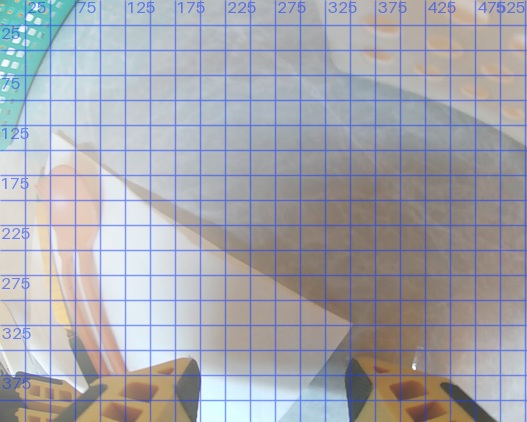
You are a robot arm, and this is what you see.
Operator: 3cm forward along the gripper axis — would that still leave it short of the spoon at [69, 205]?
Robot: Yes.
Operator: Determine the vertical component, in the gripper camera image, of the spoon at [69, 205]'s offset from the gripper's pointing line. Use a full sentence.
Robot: The gripper's vertical error to the spoon at [69, 205], expressed in its own frame, is 4.5cm up.
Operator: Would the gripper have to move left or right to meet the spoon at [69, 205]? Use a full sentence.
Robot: To reach the spoon at [69, 205], the hand has to go left.
